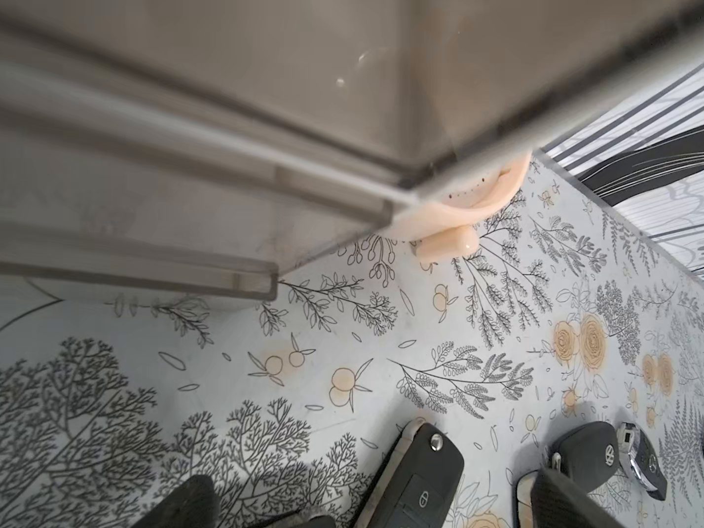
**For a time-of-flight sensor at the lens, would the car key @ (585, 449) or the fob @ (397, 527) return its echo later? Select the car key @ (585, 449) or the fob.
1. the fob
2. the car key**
2

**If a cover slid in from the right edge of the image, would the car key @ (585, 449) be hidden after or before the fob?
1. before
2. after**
1

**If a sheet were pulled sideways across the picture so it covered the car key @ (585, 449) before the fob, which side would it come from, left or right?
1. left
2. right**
2

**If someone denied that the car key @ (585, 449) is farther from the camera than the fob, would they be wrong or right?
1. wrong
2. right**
1

